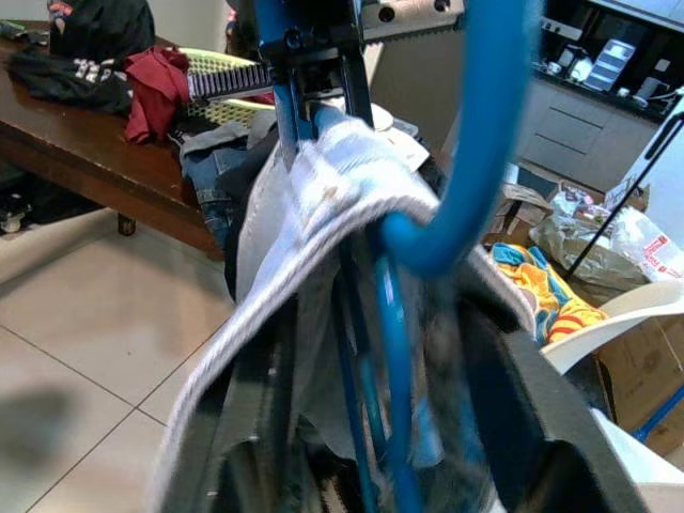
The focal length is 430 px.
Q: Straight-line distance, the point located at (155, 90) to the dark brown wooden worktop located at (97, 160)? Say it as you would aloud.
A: One hundred thirty millimetres.
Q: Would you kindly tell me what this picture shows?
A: A close-up view from a gripper shows a pale cloth and blue tubing in front of a cluttered room with clothes on a dark brown wooden surface, a tiled floor, and bags and boxes on the right.
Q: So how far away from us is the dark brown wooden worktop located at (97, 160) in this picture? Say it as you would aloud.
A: Five hundred sixty-one millimetres.
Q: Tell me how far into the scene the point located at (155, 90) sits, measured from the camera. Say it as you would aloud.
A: Six hundred three millimetres.
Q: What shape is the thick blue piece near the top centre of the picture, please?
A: It is curved like a hook.
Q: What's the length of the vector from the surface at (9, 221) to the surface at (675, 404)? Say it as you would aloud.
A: One thousand eight hundred forty-one millimetres.
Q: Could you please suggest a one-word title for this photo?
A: Clutter
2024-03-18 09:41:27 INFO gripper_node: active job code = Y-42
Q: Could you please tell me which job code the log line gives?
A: The job code in the log line is Y-42.
